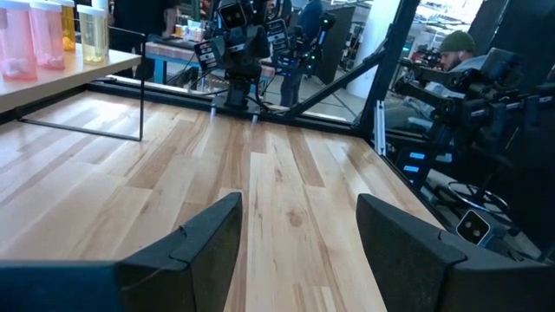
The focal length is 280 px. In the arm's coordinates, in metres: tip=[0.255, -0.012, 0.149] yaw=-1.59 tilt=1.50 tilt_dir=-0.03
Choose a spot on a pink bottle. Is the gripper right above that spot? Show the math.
Pink bottle: pixel (18, 66)
Where the gripper would land: below the image
Error right in the image ≈ -0.232 m
Error up in the image ≈ 0.149 m
Image right, in the arm's axes = (cos(yaw), sin(yaw)) = (cos(-1.59), sin(-1.59)) = (-0.019, -1.000)
Image up, in the arm's axes = (-sin(yaw), cos(yaw)) = (1.000, -0.019)
Move = error right * image right + error up * image up = -0.232 * (-0.019, -1.000) + 0.149 * (1.000, -0.019) = (0.153, 0.229) m
New position = tip + move = (0.255, -0.012) + (0.153, 0.229) = (0.408, 0.217) m
Distance to move = sqrt(0.153^2 + 0.229^2) = 0.275 m
Lined up (within 0.02 m)? 0.275 >= 0.02, so no
